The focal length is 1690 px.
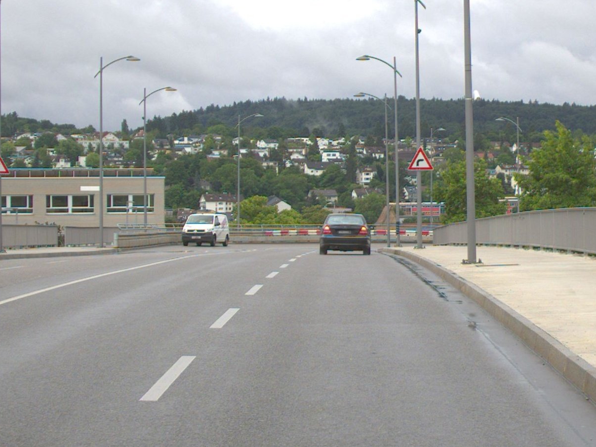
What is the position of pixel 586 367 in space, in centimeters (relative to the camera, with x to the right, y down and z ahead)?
(221, 110, 1292)

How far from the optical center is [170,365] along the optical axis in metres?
14.1

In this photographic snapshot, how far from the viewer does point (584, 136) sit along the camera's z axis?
78.2m

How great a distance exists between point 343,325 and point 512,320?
2012 millimetres

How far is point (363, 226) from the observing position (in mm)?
54904

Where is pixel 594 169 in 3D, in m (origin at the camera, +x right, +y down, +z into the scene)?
(13.62, -2.48, 77.19)

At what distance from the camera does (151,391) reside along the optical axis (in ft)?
40.9

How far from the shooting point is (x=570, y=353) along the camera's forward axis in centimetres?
1384

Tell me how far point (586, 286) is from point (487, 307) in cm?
191

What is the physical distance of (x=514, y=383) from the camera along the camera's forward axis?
43.8 feet

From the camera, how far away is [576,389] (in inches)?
510

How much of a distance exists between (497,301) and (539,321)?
403 cm

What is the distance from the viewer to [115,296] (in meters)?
21.9

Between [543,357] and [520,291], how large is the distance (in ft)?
20.1

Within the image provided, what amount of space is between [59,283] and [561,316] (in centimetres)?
953

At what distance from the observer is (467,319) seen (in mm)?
18962

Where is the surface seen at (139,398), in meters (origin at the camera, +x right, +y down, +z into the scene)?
(-1.13, 1.24, 12.13)

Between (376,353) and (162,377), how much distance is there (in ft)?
8.79
